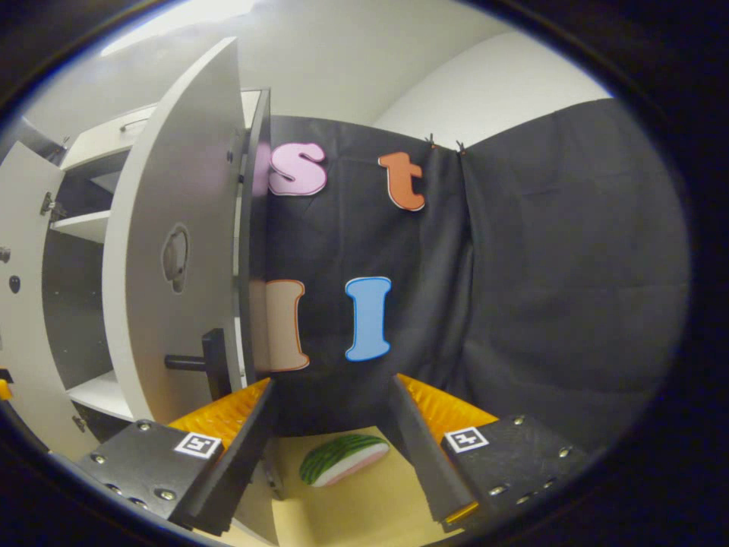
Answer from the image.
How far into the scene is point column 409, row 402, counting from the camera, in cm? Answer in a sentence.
The estimated depth of point column 409, row 402 from the camera is 10.9 cm.

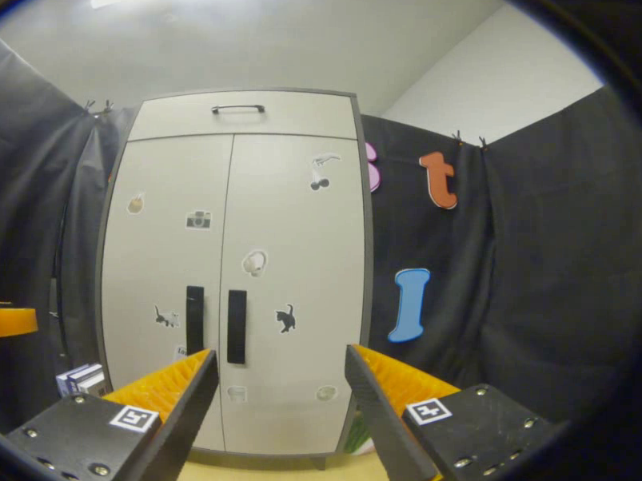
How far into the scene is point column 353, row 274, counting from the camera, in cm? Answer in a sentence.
The estimated depth of point column 353, row 274 from the camera is 46.6 cm.

